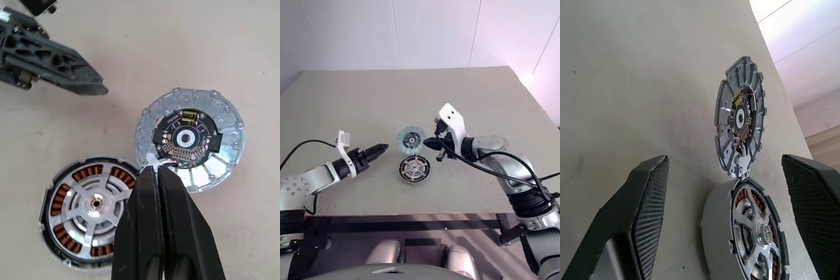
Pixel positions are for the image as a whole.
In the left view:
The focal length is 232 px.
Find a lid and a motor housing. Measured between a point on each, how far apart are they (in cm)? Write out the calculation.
Lid: pixel (190, 140), depth ≈ 19.0 cm
Motor housing: pixel (62, 230), depth ≈ 17.6 cm
Offset in the image plane ≈ 12.3 cm
Depth offset = 19.0 - 17.6 = 1.4 cm
Total distance = sqrt(offset in the image plane^2 + depth offset^2) = sqrt(12.3^2 + 1.4^2) = 12.4 cm
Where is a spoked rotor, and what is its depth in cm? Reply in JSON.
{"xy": [94, 204], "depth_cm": 18.5}
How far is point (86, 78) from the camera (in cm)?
18.1
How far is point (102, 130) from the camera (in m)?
0.264
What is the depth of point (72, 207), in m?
0.185
